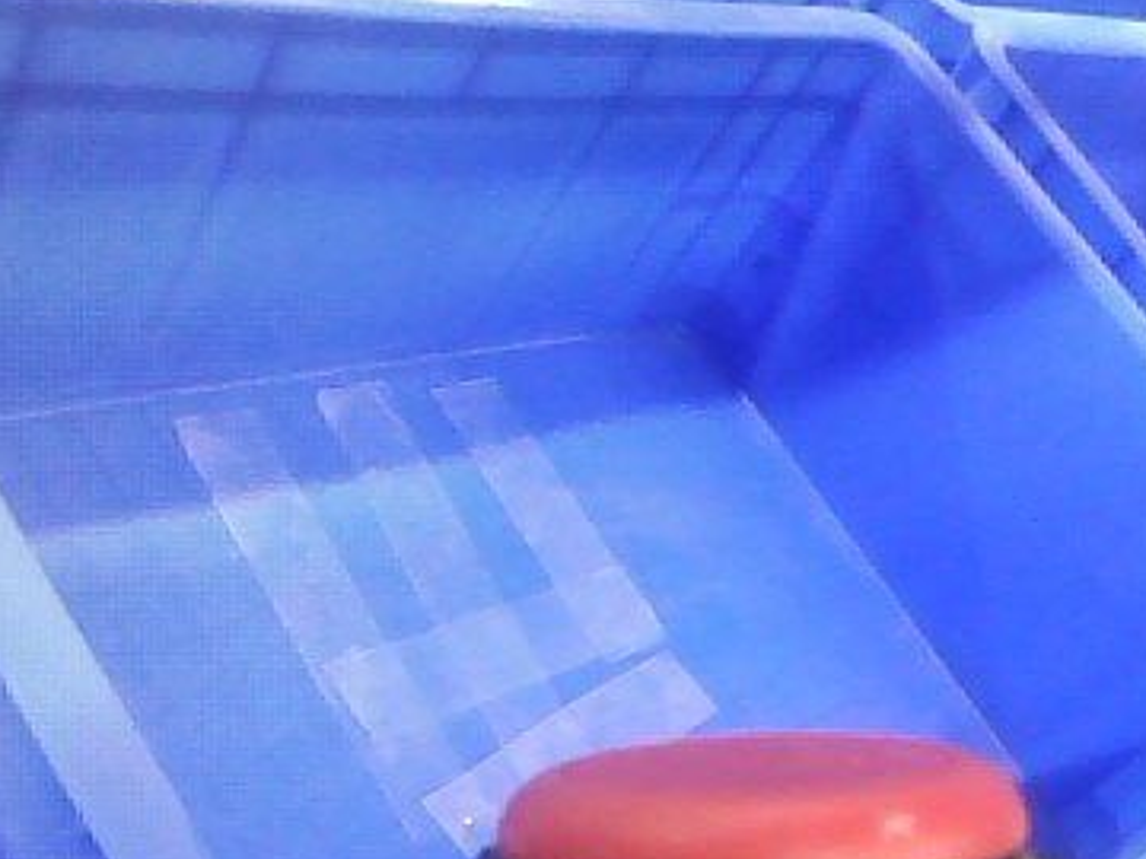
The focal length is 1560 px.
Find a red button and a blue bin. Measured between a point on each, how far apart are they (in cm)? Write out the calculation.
Red button: at (746, 847), depth: about 8.7 cm
Blue bin: at (323, 405), depth: about 55.0 cm
Gap across the image: about 17.4 cm
Depth gap = 55.0 - 8.7 = 46.3 cm
Total distance = sqrt(gap across the image^2 + depth gap^2) = sqrt(17.4^2 + 46.3^2) = 49.5 cm
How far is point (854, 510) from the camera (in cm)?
67.0
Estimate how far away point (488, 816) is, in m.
0.495
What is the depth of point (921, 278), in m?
0.622
